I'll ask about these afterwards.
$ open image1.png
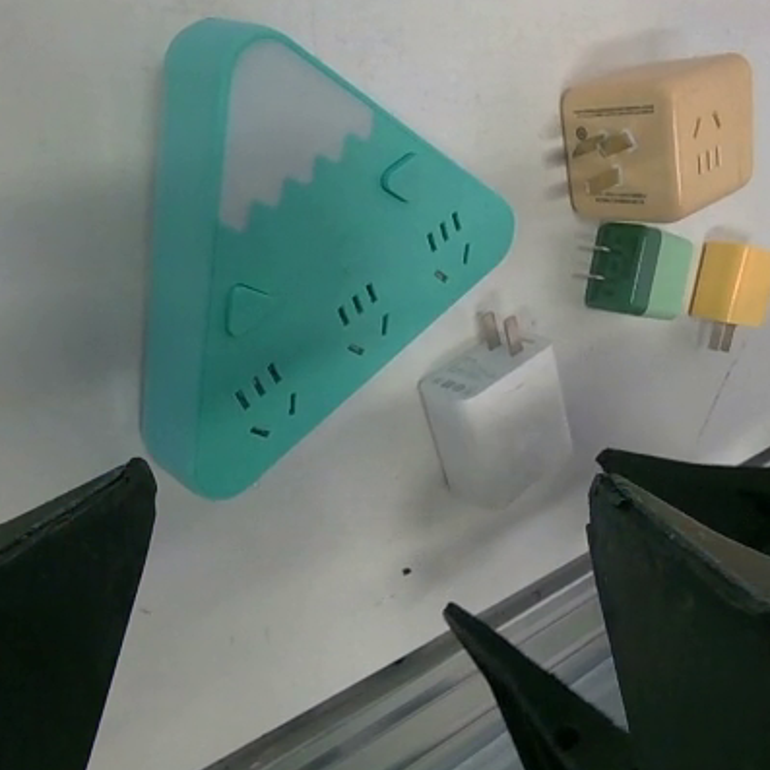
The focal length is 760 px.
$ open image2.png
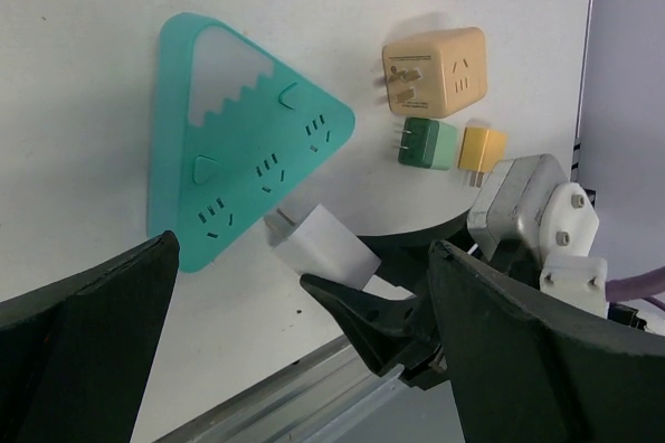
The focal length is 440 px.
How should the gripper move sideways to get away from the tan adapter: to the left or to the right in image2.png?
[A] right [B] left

[B] left

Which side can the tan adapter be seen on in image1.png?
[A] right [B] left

[A] right

